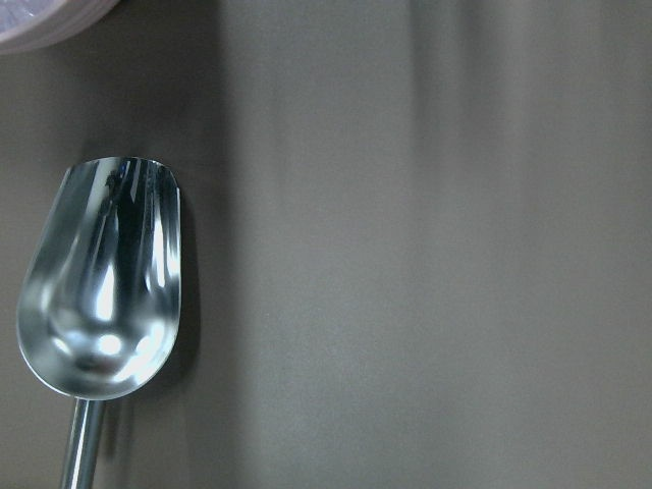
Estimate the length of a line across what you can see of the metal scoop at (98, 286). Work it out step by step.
Real size: about 17.4 cm
Edge pixels: (98, 159), (98, 440)
Size in pixels = 440 - 159 = 281 px
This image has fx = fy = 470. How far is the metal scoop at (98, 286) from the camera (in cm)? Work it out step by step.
Depth = focal length * real size / size in pixels = 470 * 17.4 / 281 = 29.1 cm
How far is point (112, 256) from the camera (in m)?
0.29
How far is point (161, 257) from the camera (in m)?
0.29
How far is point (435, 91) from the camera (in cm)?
29.4
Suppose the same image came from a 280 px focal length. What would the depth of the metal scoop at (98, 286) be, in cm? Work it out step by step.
Depth = focal length * real size / size in pixels = 280 * 17.4 / 281 = 17.3 cm
